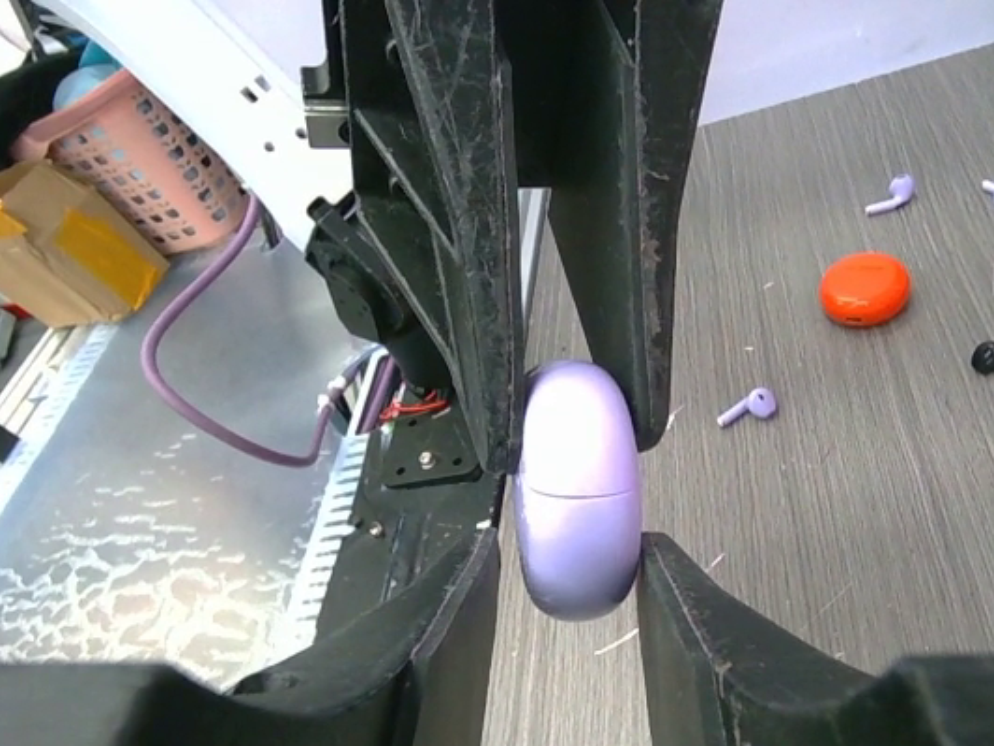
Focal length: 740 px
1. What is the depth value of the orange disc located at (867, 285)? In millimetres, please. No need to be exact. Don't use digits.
Four hundred twelve millimetres.
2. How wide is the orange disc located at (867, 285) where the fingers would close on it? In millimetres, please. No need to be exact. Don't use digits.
Forty-seven millimetres.
